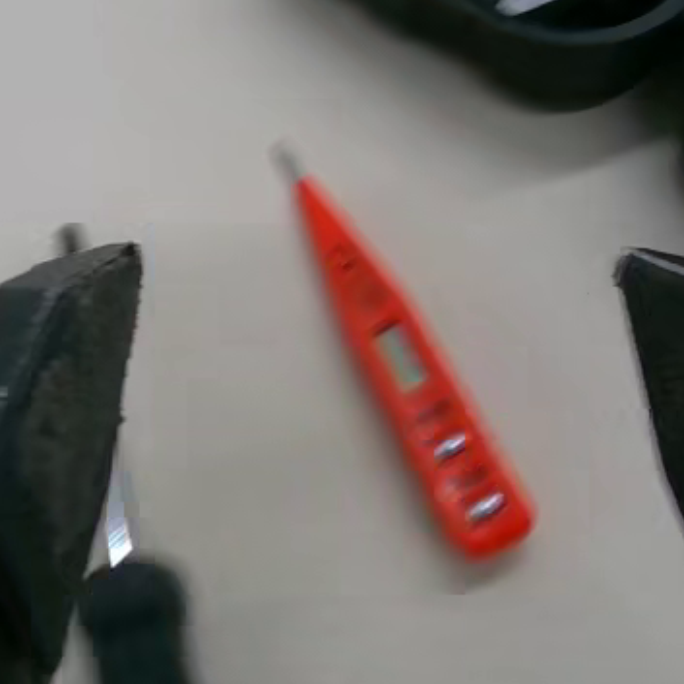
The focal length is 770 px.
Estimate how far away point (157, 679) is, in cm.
15.6
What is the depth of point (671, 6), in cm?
20.7
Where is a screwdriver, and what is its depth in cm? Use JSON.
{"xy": [477, 498], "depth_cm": 16.8}
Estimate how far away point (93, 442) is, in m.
0.078
